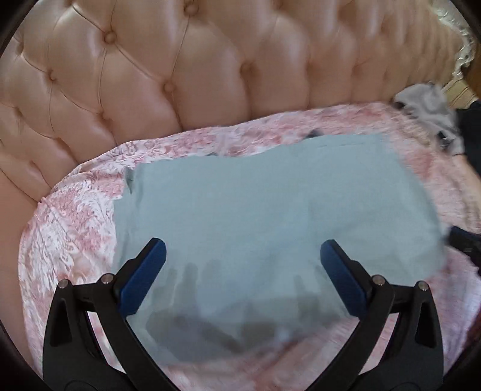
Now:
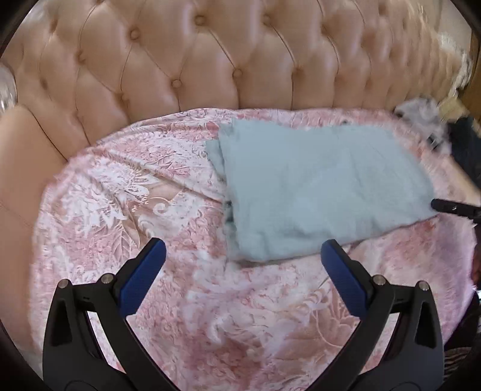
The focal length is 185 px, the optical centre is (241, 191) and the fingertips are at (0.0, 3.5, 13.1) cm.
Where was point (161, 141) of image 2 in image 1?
[87, 195]
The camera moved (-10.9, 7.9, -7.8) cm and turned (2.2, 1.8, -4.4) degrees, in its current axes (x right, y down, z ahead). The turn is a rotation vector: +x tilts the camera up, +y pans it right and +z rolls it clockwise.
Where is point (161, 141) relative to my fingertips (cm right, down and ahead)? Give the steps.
Match in image 1: (87, 195)
Lens distortion: too large to triangulate
Depth ≈ 27.9 cm
Right of the camera ≈ -13.4 cm
Down from the camera ≈ -8.2 cm
From the fingertips = (right, down, depth) - fingertips = (-13.4, -8.2, 27.9) - (0.0, 3.5, 13.1) = (-13.4, -11.7, 14.8) cm
Between the fingers? no
